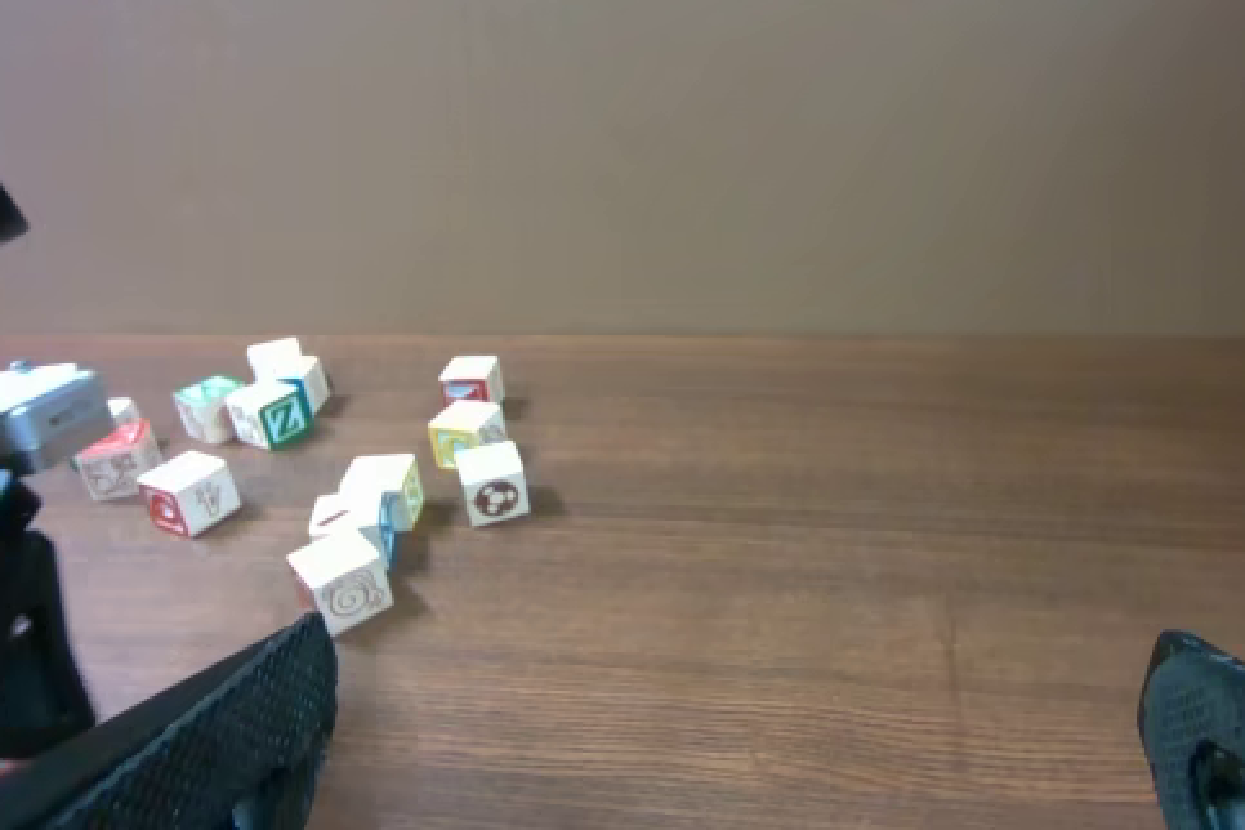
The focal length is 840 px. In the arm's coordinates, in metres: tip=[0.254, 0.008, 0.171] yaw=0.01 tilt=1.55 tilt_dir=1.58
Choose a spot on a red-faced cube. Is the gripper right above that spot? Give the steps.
Red-faced cube: at (189, 491)
Where the gripper would land: below the image
Gap right in the image: about -0.283 m
Gap up in the image: about 0.279 m
Image right, in the arm's axes = (cos(yaw), sin(yaw)) = (cos(0.01), sin(0.01)) = (1.000, 0.010)
Image up, in the arm's axes = (-sin(yaw), cos(yaw)) = (-0.010, 1.000)
Move = gap right * image right + gap up * image up = -0.283 * (1.000, 0.010) + 0.279 * (-0.010, 1.000) = (-0.286, 0.276) m
New position = tip + move = (0.254, 0.008) + (-0.286, 0.276) = (-0.032, 0.284) m
Length of the move = sqrt((-0.286)^2 + 0.276^2) = 0.397 m
Lined up (within 0.02 m)? 0.397 >= 0.02, so no
